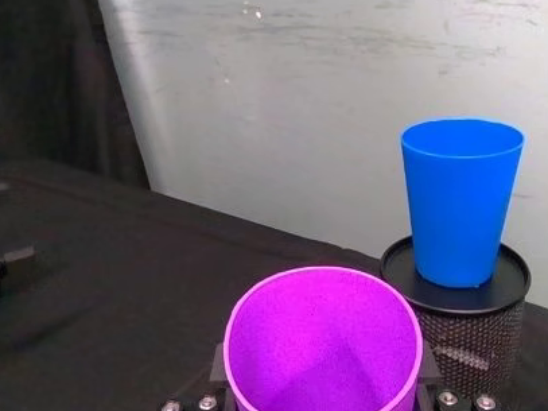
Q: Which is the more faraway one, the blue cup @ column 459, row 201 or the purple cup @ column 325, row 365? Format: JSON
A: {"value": "blue cup"}
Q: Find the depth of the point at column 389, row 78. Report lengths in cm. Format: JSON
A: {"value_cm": 74.1}
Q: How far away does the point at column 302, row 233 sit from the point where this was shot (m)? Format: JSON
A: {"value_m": 0.968}
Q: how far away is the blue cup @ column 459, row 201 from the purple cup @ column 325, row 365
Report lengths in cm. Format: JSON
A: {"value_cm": 13.2}
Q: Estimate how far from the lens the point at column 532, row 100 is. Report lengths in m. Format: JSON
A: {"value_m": 0.637}
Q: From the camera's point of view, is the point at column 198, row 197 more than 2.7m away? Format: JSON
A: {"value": false}
